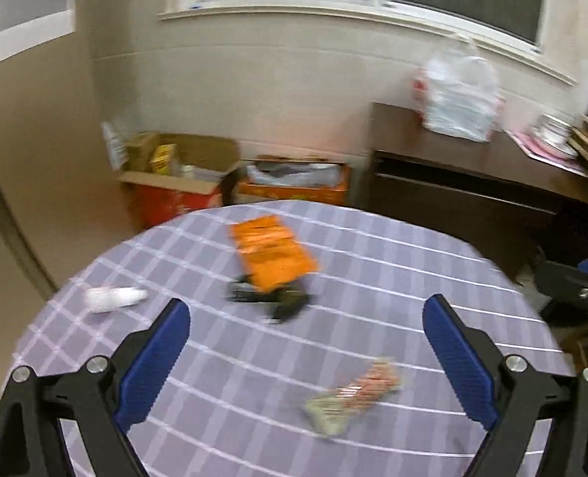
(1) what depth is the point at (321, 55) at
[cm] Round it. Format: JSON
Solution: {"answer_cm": 90}
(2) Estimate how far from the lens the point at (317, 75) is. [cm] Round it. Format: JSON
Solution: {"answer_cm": 95}
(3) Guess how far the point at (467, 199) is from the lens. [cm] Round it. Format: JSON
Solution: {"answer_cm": 66}
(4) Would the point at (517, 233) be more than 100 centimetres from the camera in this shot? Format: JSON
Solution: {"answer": false}
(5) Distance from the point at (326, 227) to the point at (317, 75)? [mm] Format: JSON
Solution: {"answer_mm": 813}
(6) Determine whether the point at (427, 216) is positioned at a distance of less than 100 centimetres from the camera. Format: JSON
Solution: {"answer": true}
